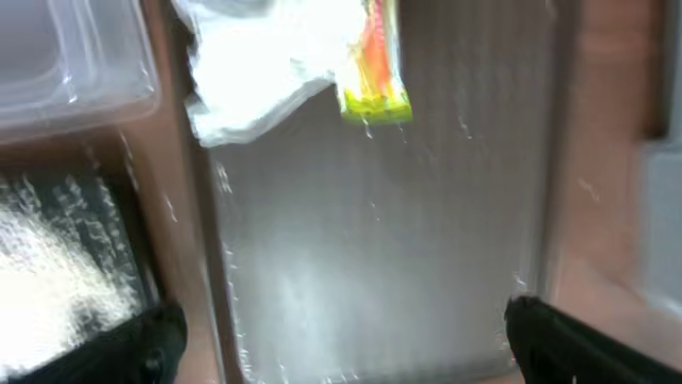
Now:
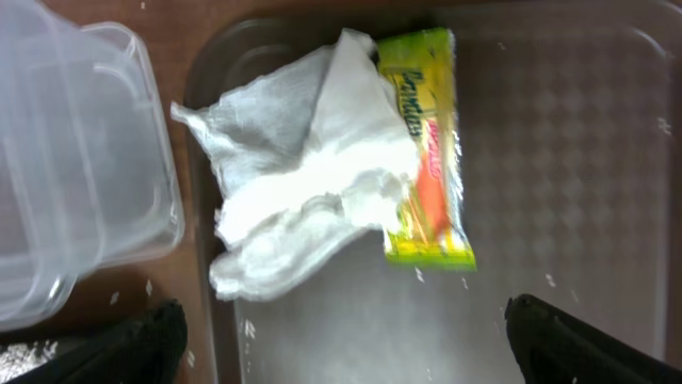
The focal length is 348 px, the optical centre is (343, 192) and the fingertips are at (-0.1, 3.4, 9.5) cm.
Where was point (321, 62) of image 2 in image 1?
out of view
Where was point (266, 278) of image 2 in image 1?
[245, 126]
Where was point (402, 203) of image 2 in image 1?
[354, 61]
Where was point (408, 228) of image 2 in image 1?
[359, 86]
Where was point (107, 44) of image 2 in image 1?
out of view
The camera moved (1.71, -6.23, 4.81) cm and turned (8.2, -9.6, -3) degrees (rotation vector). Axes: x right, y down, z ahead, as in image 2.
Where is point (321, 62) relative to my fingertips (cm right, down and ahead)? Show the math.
Match in image 1: out of view, so can't triangulate
Depth by eye ≈ 19.8 cm
Right of the camera = (x - centre x) * depth / focal length = (321 - 343) * 19.8 / 348 = -1.3 cm
Down from the camera = (y - centre y) * depth / focal length = (62 - 192) * 19.8 / 348 = -7.4 cm
From the fingertips = (right, down, depth) - fingertips = (-1.3, -7.4, 19.8) - (-0.1, 3.4, 9.5) = (-1.2, -10.8, 10.3) cm
Between the fingers? no
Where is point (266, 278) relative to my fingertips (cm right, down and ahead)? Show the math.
Match in image 1: (245, 126)
Lens distortion: small
Corrected for the turn = (245, 126) rotated by (-8.2, 9.6, 3) degrees = (309, 175)
Disparity in y = 175 - 278 = -103 px
Pixels from centre = 175 - 192 = -17 px
Depth = (focal length * move down - pixels from centre * move ahead) / disparity = (348 * (-6.23) - (-17) * 4.81) / (-103) = (-2168.04 - (-81.77)) / (-103) = -2086.27 / (-103) = 20.3 cm
Right of the camera = (x - centre x) * depth / focal length = (266 - 343) * 20.3 / 348 = -4.5 cm
Down from the camera = (y - centre y) * depth / focal length = (278 - 192) * 20.3 / 348 = 5.0 cm
From the fingertips = (right, down, depth) - fingertips = (-4.5, 5.0, 20.3) - (-0.1, 3.4, 9.5) = (-4.4, 1.6, 10.8) cm
Between the fingers? no
